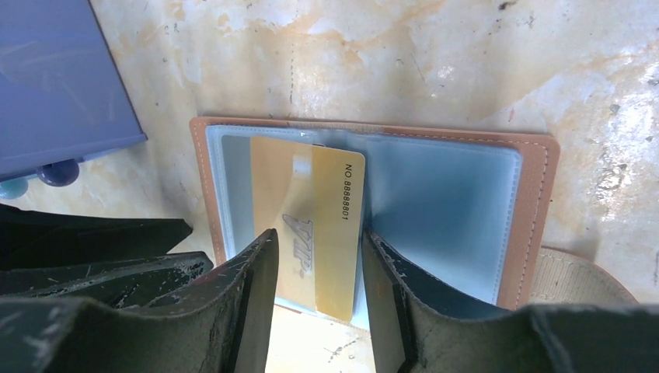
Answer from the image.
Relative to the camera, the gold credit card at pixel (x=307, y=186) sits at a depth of 14.6 centimeters.
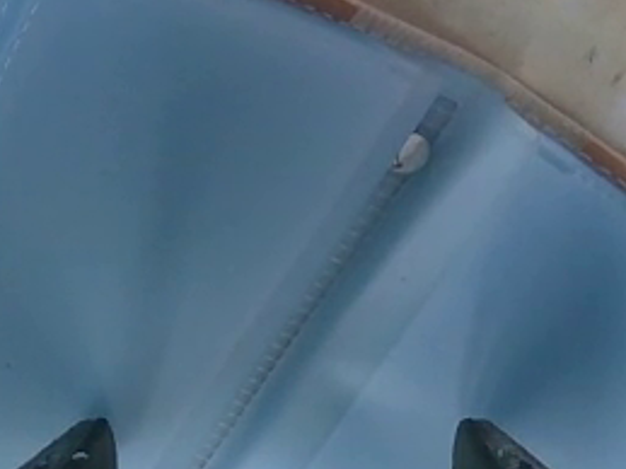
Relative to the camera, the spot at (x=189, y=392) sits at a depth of 15.1 centimeters.
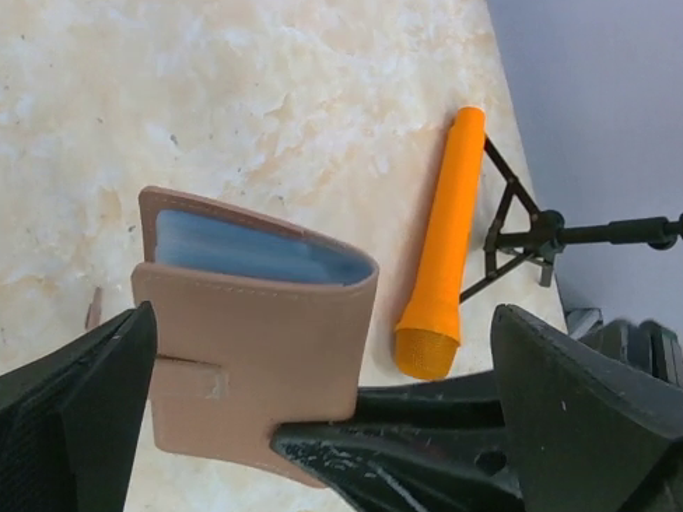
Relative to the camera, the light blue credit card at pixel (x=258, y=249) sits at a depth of 18.4 centimeters.
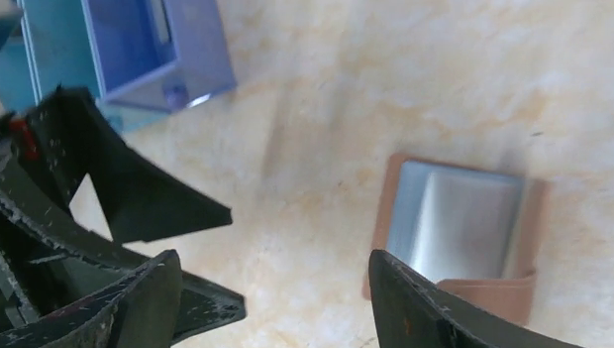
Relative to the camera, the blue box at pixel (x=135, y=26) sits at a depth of 35.6 centimeters.
